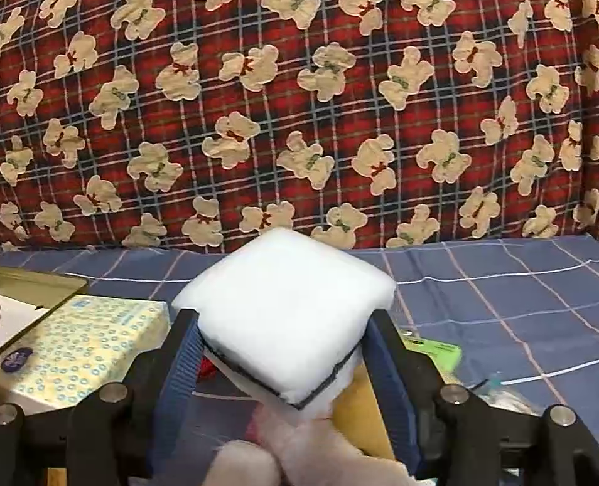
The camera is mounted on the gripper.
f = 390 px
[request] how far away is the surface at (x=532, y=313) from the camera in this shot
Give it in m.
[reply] It's 0.328 metres away.
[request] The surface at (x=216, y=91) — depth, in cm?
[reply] The surface at (x=216, y=91) sits about 44.6 centimetres away.
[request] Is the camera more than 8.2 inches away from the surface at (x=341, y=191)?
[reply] yes
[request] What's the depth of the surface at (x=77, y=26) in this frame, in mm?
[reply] The surface at (x=77, y=26) sits about 397 millimetres away.
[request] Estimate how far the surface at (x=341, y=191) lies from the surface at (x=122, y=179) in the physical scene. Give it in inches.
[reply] My estimate is 11.8 inches.
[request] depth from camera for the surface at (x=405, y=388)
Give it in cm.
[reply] 8.4 centimetres, roughly.
